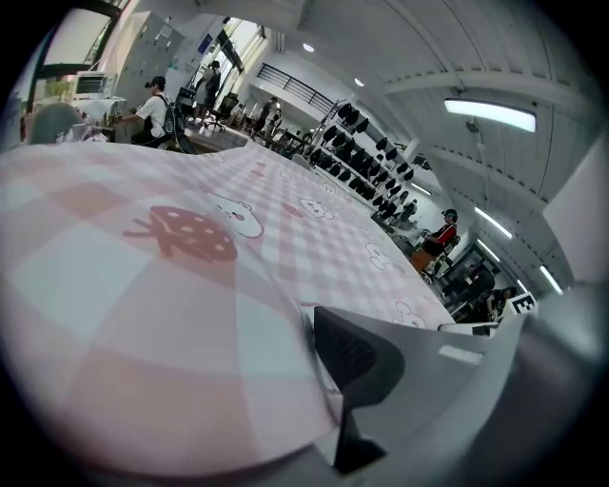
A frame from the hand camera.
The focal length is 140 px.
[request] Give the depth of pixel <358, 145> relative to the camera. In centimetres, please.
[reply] approx. 199.6 centimetres
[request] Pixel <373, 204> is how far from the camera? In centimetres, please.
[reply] approx. 280.5 centimetres
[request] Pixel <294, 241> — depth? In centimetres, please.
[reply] approx. 19.5 centimetres
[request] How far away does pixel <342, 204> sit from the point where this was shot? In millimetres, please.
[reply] approx. 567 millimetres
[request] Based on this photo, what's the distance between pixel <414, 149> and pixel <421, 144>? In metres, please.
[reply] approx. 0.245 metres
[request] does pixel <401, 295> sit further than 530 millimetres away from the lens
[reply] no
